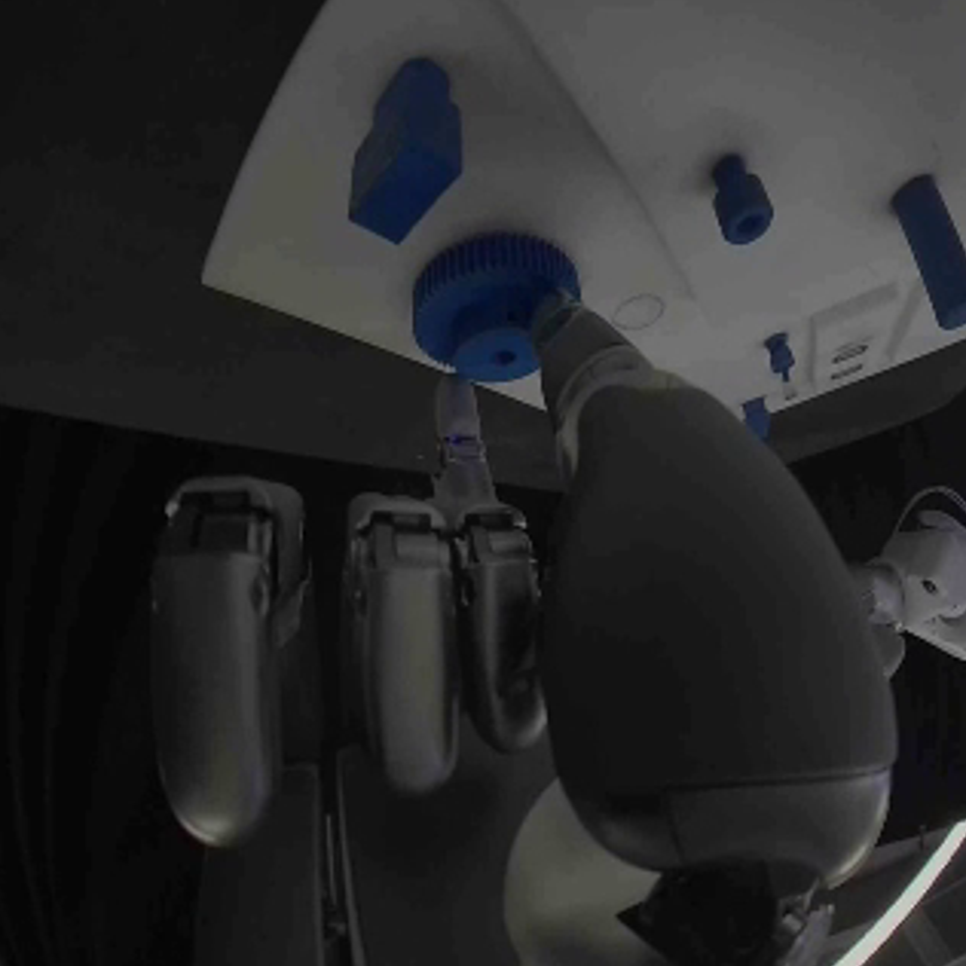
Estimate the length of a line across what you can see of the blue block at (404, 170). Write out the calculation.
Physical span ~ 3.0 cm
Edge pixels: (379, 234), (444, 72)
Span in the image = sqrt((444 - 379)**2 + (234 - 72)**2) = 175 px
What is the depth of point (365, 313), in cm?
13.7
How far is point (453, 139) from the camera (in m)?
0.07
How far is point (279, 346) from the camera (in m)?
0.15
